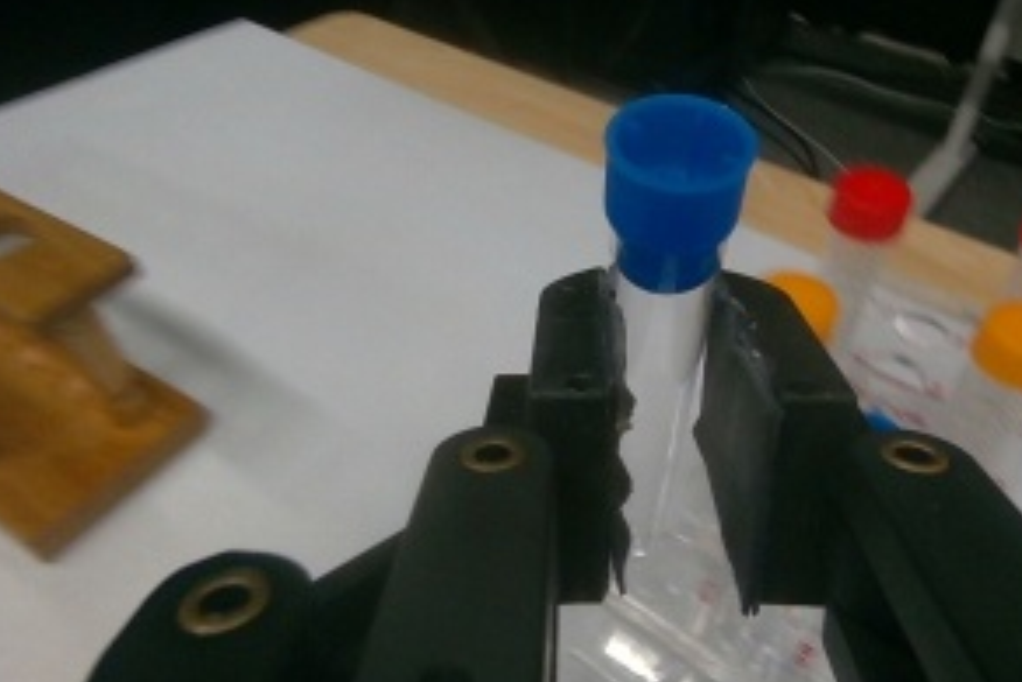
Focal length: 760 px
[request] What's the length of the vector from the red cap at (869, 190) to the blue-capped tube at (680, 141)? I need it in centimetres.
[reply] Just about 14.7 centimetres.
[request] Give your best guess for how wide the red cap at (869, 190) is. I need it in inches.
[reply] I'd say 0.7 inches.
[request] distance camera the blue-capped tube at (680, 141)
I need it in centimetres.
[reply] Roughly 7.2 centimetres.
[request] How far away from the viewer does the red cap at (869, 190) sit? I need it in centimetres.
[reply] About 20.2 centimetres.
